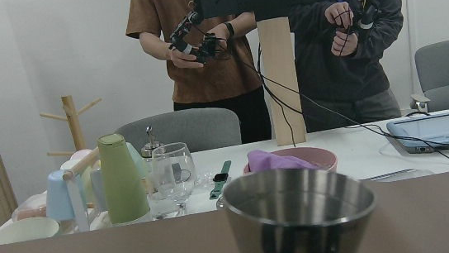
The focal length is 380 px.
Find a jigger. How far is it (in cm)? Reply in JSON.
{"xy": [323, 228], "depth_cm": 15.8}
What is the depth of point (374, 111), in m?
1.55
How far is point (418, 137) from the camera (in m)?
1.02
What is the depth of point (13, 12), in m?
2.28
